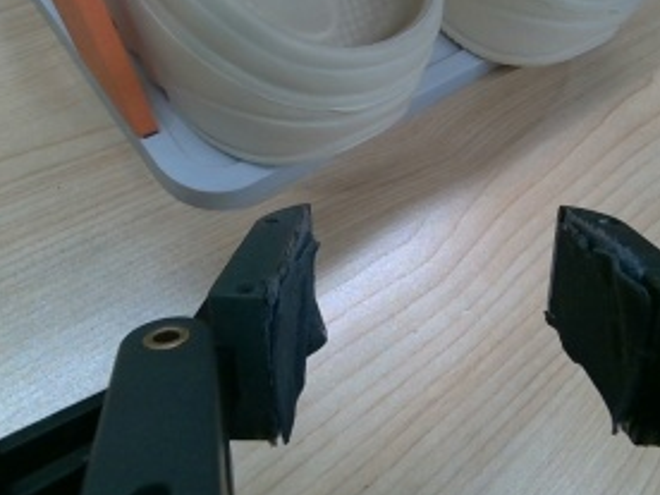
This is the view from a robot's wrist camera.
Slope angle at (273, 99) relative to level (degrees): 76 deg
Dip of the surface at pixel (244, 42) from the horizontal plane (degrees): 63 deg
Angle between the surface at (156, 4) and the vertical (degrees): 21 deg
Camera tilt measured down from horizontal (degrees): 65 deg
